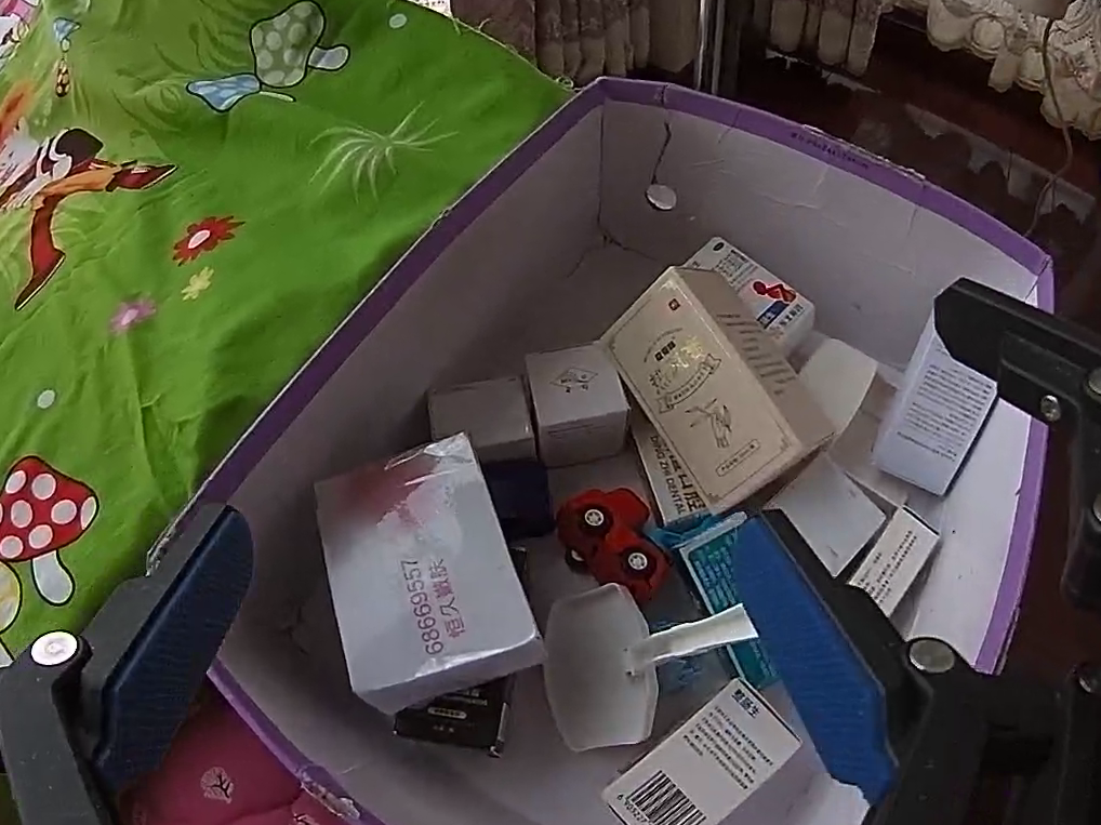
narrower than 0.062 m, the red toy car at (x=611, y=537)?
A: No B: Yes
B
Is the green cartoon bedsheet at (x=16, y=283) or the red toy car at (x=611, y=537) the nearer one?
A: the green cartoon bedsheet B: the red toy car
B
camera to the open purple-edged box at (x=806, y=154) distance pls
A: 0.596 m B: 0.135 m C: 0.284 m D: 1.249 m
C
